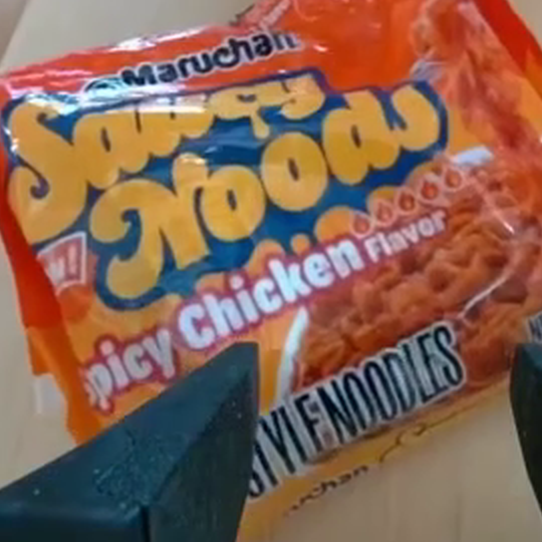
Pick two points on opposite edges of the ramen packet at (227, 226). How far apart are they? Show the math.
True size: about 12.4 cm
Endpoints: (27, 339), (541, 51)
Size in pixels = sqrt((541 - 27)^2 + (339 - 51)^2) = 589 px
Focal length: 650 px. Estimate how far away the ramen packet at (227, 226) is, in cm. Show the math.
Depth = focal length * true size / size in pixels = 650 * 12.4 / 589 = 13.7 cm
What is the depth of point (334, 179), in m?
0.130
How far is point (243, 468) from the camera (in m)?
0.092
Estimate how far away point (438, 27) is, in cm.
14.3
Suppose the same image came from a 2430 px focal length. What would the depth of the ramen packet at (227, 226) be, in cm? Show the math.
Depth = focal length * true size / size in pixels = 2430 * 12.4 / 589 = 51.2 cm
